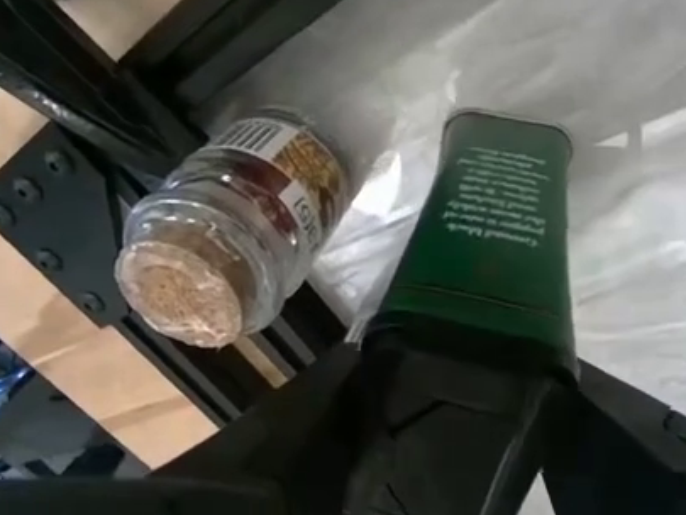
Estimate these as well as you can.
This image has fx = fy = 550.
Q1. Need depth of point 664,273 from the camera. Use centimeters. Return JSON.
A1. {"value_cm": 14.8}

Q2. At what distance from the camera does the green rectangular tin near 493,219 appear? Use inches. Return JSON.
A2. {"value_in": 3.8}

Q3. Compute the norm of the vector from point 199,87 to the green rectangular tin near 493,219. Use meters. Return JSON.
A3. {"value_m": 0.087}

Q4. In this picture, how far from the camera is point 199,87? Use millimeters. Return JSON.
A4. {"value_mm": 144}

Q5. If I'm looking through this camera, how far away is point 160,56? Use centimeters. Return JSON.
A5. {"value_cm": 14.1}

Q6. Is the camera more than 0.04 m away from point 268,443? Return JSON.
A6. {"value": true}

